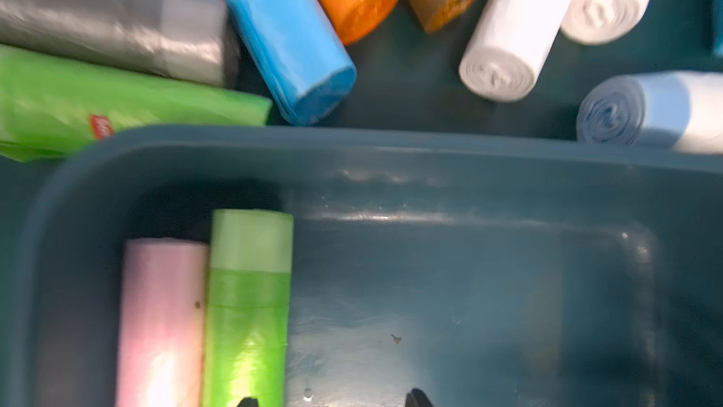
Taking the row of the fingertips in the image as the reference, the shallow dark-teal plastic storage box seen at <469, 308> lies above it.
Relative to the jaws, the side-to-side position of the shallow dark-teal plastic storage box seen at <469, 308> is 8.9 cm to the right.
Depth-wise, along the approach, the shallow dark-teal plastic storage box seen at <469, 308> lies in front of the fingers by 9.2 cm.
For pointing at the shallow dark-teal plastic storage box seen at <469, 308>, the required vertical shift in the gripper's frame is down.
